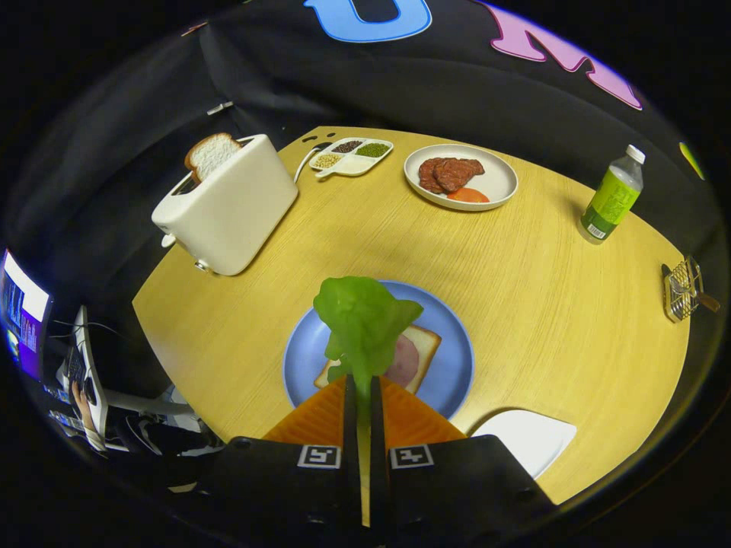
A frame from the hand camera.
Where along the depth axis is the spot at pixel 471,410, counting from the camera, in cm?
20.9cm
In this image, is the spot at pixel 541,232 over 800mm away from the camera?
no
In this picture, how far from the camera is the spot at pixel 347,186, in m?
0.438m
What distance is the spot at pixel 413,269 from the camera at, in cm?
31.6cm
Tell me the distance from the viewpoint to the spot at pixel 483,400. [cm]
21.2cm
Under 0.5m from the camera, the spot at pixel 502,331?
yes
